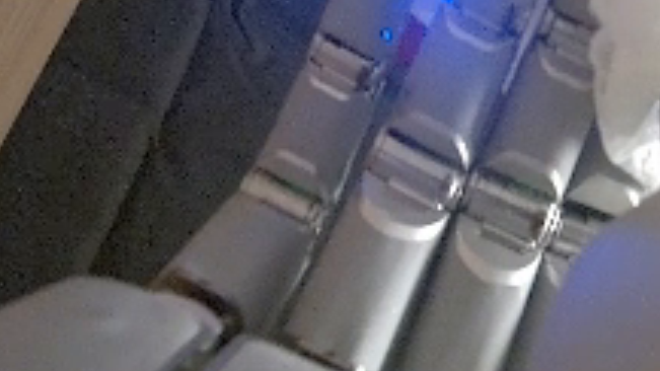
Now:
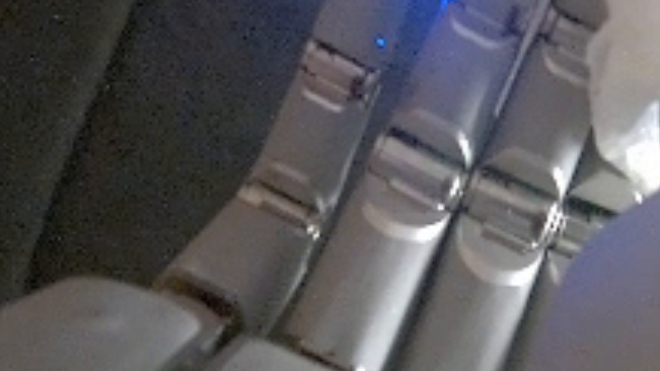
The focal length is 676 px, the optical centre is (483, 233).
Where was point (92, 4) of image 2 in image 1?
[99, 175]
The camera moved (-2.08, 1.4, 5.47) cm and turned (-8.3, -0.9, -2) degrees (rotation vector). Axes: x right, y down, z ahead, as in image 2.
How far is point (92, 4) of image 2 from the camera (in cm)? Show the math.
Same point in image 1: (99, 175)
Lens distortion: small, but non-square pixels can throw off triangulation
Depth ≈ 41.1 cm
